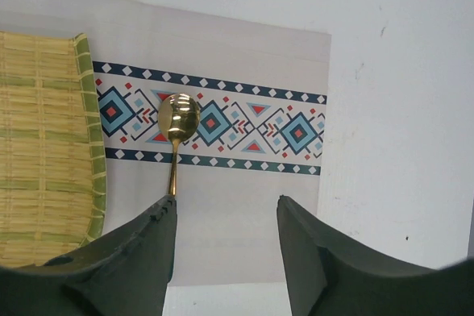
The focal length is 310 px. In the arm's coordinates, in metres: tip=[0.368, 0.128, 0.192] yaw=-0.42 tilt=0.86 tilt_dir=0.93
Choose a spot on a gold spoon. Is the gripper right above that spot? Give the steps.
Gold spoon: at (179, 112)
Spot straight below the gripper: (187, 174)
Gap right in the picture ≈ -0.010 m
Gap up in the picture ≈ 0.058 m
Picture right, in the arm's axes = (cos(yaw), sin(yaw)) = (cos(-0.42), sin(-0.42)) = (0.913, -0.408)
Picture up, in the arm's axes = (-sin(yaw), cos(yaw)) = (0.408, 0.913)
Move = gap right × picture right + gap up × picture up = -0.010 × (0.913, -0.408) + 0.058 × (0.408, 0.913) = (0.015, 0.057) m
Target = tip + move = (0.368, 0.128) + (0.015, 0.057) = (0.383, 0.185) m
Length of the move = √(0.015² + 0.057²) = 0.059 m
Lined up (within 0.02 m)? 0.059 ≥ 0.02, so no
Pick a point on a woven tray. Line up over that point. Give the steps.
Woven tray: at (38, 155)
Spot straight below the gripper: (187, 174)
Gap right in the picture ≈ -0.133 m
Gap up in the picture ≈ 0.020 m
Picture right, in the arm's axes = (cos(yaw), sin(yaw)) = (cos(-0.42), sin(-0.42)) = (0.913, -0.408)
Picture up, in the arm's axes = (-sin(yaw), cos(yaw)) = (0.408, 0.913)
Move = gap right × picture right + gap up × picture up = -0.133 × (0.913, -0.408) + 0.020 × (0.408, 0.913) = (-0.113, 0.073) m
Target = tip + move = (0.368, 0.128) + (-0.113, 0.073) = (0.255, 0.201) m
Length of the move = √((-0.113)² + 0.073²) = 0.135 m
Lined up before the move (within 0.02 m)? 0.135 ≥ 0.02, so no
